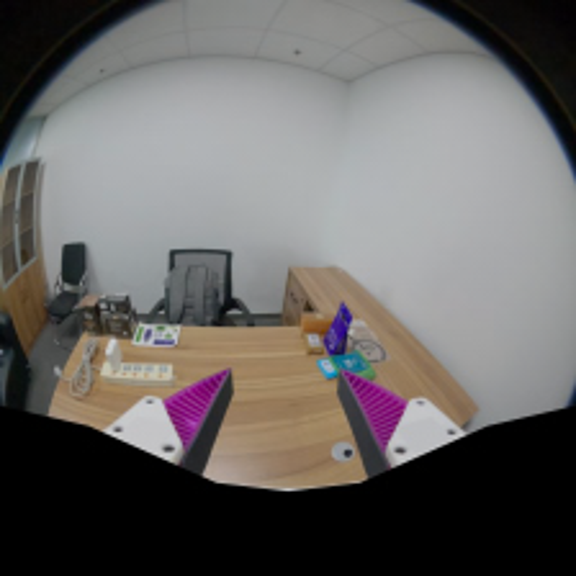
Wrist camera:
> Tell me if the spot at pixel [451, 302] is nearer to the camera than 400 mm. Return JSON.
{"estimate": false}
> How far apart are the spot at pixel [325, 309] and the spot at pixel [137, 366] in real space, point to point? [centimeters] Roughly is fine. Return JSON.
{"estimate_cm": 91}
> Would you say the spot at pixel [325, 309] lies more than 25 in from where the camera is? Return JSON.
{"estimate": true}
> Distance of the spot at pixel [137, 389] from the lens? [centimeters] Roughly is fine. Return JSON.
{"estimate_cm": 51}
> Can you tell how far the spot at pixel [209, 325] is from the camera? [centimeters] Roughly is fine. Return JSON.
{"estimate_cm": 122}
